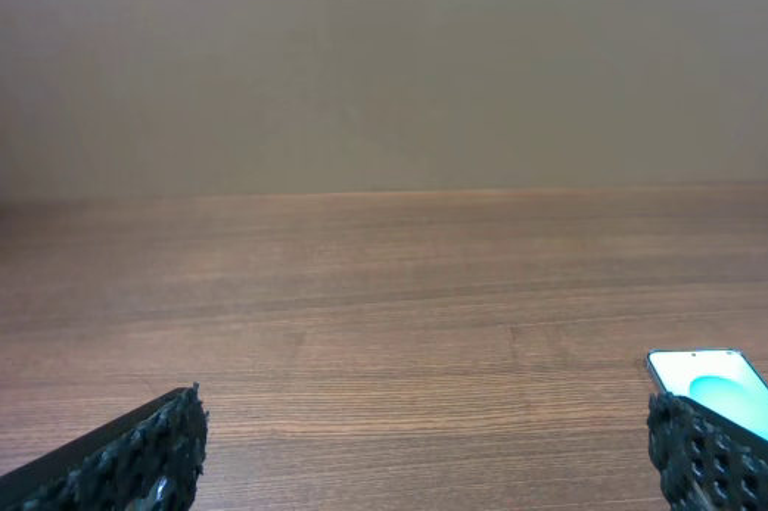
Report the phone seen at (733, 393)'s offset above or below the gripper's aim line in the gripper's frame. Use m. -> down by 0.153
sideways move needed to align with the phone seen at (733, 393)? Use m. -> right by 0.197
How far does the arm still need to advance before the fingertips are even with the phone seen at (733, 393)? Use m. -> 0.169
